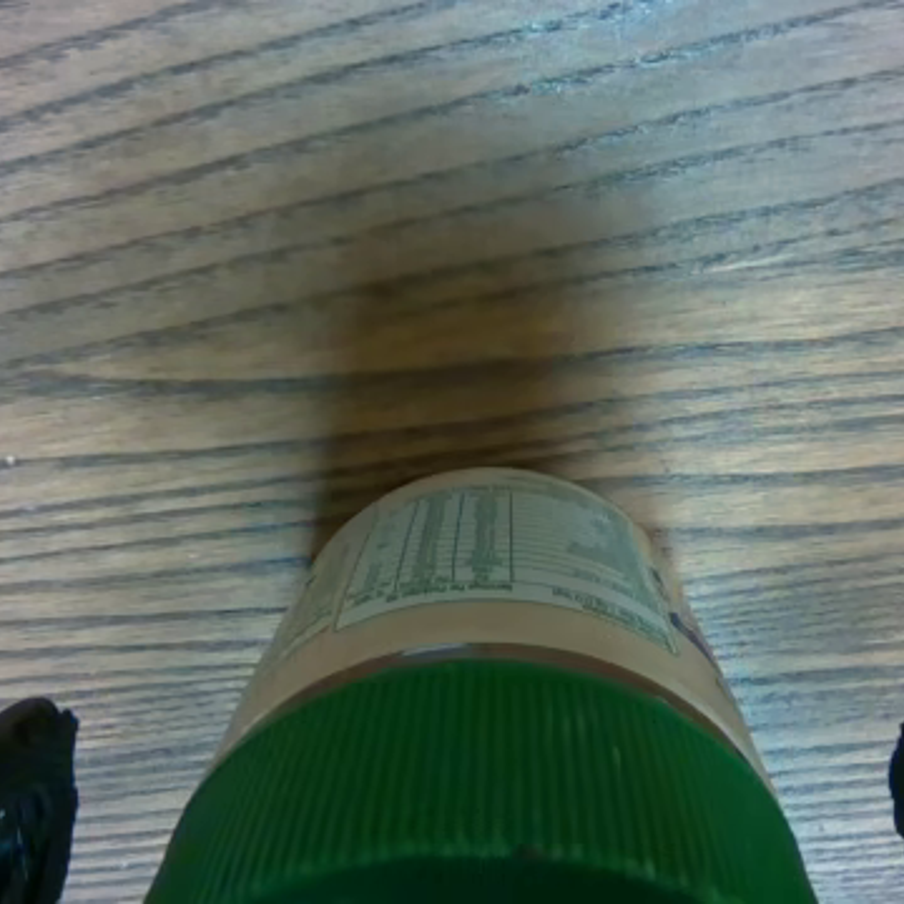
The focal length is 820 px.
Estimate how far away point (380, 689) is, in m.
0.076
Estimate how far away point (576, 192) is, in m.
0.123
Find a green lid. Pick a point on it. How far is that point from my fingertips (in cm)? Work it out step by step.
Where the fingertips would meet: pixel (503, 747), depth ~ 9.5 cm
Green lid: pixel (475, 779), depth ~ 6.5 cm
Ahead = object depth - fingertip depth = 6.5 - 9.5 = -3.0 cm
Right of the fingertips ~ -0.2 cm
Down from the fingertips ~ -0.9 cm
Straight-line distance = sqrt(ahead**2 + right**2 + down**2) = sqrt((-3.0)**2 + (-0.2)**2 + (-0.9)**2) = 3.1 cm
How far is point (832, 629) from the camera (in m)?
0.144
